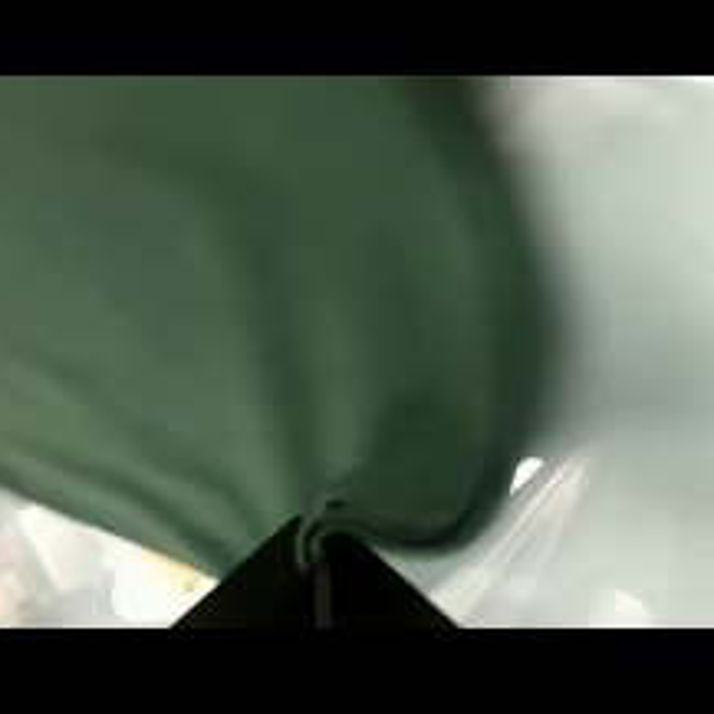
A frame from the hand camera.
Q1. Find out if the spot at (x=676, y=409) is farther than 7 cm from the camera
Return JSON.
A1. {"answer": true}

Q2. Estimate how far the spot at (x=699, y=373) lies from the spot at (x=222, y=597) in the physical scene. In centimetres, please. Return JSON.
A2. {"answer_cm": 9.3}

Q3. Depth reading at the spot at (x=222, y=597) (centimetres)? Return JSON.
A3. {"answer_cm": 13.9}

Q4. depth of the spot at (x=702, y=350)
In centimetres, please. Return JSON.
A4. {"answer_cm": 12.8}

